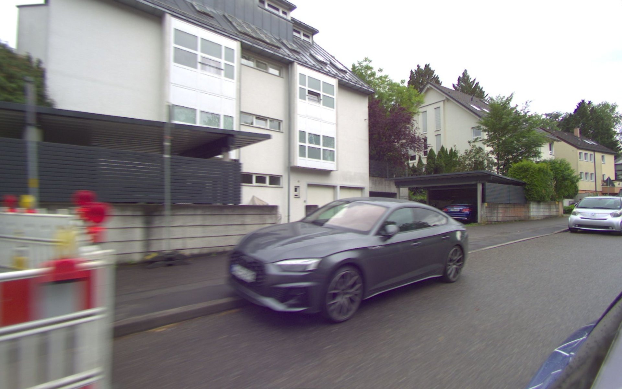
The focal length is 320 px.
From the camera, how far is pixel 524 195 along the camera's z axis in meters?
18.9

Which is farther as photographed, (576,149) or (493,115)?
(576,149)

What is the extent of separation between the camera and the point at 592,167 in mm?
44119

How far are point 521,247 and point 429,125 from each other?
27.1m

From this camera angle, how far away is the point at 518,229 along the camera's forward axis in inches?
526

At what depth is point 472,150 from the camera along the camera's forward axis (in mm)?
25710

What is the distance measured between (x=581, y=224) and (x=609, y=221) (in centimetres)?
88

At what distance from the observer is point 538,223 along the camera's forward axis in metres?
15.6

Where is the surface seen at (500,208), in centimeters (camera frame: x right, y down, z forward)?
(995, 86, 1653)

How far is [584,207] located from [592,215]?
520mm

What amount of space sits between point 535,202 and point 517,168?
2.16m

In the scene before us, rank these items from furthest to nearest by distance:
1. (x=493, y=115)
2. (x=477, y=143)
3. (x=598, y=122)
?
(x=598, y=122) → (x=477, y=143) → (x=493, y=115)

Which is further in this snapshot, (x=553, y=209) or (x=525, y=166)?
(x=553, y=209)

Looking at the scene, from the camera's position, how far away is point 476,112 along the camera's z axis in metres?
29.7

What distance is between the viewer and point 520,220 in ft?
57.7

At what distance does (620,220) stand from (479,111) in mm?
19373

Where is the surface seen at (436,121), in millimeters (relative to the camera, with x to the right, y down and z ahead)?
(14007, -7219, 34717)

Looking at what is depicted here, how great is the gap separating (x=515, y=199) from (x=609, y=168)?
42.9 meters

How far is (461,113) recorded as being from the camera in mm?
31470

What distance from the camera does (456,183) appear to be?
710 inches

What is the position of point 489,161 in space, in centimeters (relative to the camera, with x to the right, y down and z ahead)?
(1374, -207, 2411)

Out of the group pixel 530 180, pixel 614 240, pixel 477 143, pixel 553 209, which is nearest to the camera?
pixel 614 240

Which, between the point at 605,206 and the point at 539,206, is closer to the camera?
the point at 605,206
